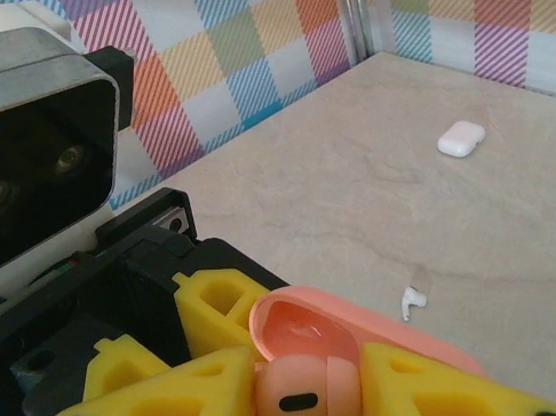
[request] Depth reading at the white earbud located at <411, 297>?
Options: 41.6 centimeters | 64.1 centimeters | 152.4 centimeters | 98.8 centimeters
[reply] 41.6 centimeters
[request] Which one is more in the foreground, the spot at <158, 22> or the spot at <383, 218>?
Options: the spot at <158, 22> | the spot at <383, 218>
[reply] the spot at <383, 218>
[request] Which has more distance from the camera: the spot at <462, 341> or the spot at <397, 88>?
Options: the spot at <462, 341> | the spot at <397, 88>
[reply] the spot at <397, 88>
